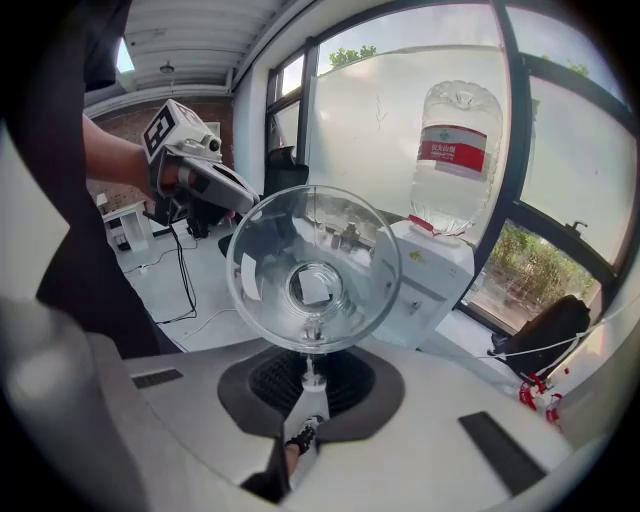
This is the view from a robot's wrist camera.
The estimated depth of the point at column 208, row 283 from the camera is 50.6 in.
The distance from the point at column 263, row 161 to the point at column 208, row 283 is 73.4 in.
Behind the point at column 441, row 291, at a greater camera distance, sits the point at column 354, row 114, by 23.5 in.
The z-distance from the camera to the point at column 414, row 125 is 27.3 in.
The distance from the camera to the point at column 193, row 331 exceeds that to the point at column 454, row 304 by 20.6 in.
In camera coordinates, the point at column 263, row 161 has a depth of 79.2 in.
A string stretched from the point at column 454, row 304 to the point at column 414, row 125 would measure 41.3 in.
